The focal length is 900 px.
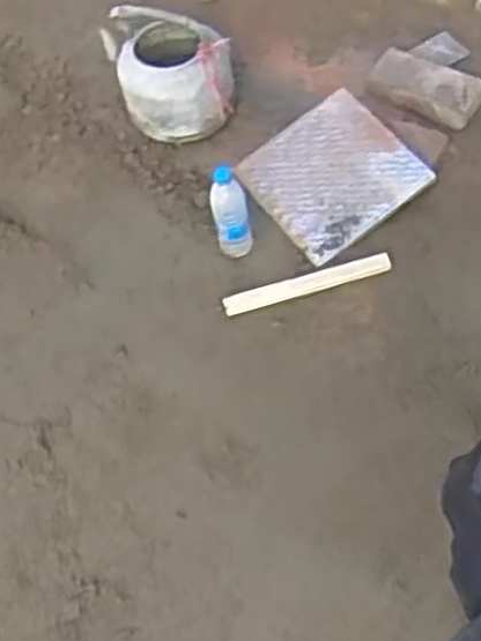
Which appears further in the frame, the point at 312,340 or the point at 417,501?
the point at 312,340

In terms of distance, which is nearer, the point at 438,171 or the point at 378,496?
the point at 378,496

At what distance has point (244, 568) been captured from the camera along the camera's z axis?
1470mm

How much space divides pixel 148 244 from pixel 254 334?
295 mm

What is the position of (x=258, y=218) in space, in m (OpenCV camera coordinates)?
(0.036, -0.202, 1.773)

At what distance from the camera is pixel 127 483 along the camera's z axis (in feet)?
5.110

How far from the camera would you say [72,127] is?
1959 millimetres

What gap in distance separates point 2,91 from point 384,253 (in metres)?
0.953

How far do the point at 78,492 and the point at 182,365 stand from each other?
28.6cm

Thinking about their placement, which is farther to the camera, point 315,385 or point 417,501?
point 315,385

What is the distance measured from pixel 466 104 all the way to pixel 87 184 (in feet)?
2.596

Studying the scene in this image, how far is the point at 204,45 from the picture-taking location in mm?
1751

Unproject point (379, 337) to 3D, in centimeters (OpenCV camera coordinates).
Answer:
(25.5, 3.2, 163.3)

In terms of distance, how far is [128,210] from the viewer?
180.7cm

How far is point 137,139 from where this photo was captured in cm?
193.4

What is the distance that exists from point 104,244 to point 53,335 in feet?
0.698

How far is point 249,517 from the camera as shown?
1.506 metres

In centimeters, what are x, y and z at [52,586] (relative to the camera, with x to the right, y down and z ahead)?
(-29.8, 42.4, 148.3)

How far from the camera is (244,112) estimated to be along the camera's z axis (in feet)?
6.296

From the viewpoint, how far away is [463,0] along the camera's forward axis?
2052mm

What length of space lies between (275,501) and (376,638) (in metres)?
0.267
